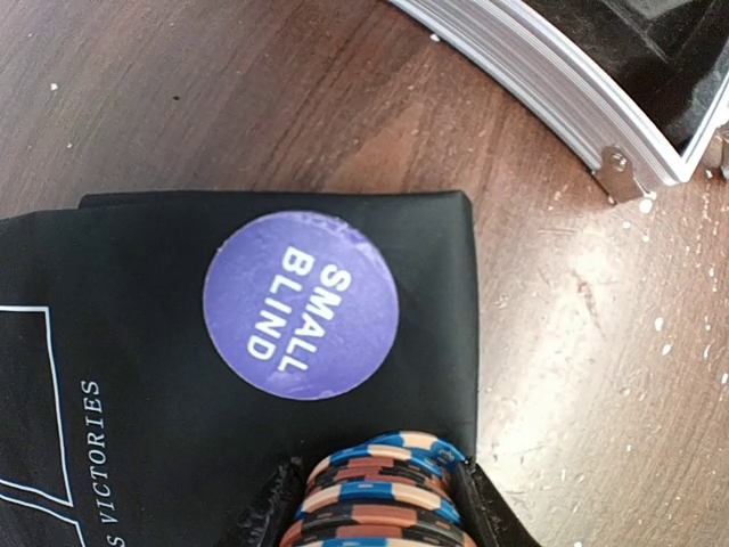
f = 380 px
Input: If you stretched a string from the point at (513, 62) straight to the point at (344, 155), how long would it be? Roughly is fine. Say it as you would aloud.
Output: Fifty-seven millimetres
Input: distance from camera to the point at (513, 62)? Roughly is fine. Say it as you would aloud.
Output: Ninety-three millimetres
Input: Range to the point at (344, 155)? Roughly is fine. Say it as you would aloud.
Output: One hundred five millimetres
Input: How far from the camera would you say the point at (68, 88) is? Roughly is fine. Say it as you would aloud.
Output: One hundred four millimetres
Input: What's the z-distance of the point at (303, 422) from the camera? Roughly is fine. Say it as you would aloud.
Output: Ninety-four millimetres
